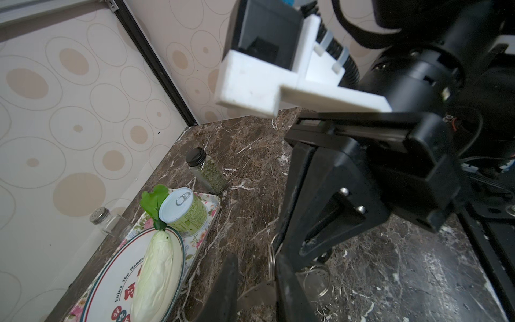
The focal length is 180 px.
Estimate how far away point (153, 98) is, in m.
0.657
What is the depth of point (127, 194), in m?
0.553
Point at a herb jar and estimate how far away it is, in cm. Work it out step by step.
Location: (204, 168)
Opposite edges: (189, 151), (222, 189)
Apparent size = √((222 - 189)² + (189 - 151)²) = 50 px
Actual size ≈ 11.3 cm
Distance from the camera = focal length × actual size / apparent size = 180 × 11.3 / 50 = 40.7 cm
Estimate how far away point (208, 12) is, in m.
0.509
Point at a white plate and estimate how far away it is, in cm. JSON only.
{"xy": [110, 300], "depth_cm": 32.7}
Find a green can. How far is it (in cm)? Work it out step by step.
Location: (183, 211)
Opposite edges: (166, 197), (202, 226)
Apparent size = √((202 - 166)² + (226 - 197)²) = 46 px
Actual size ≈ 9.4 cm
Distance from the camera = focal length × actual size / apparent size = 180 × 9.4 / 46 = 36.8 cm
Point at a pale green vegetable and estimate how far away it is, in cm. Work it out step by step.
Location: (151, 285)
Opposite edges: (140, 274), (168, 282)
Apparent size = √((168 - 140)² + (282 - 274)²) = 29 px
Actual size ≈ 4.7 cm
Distance from the camera = focal length × actual size / apparent size = 180 × 4.7 / 29 = 29.2 cm
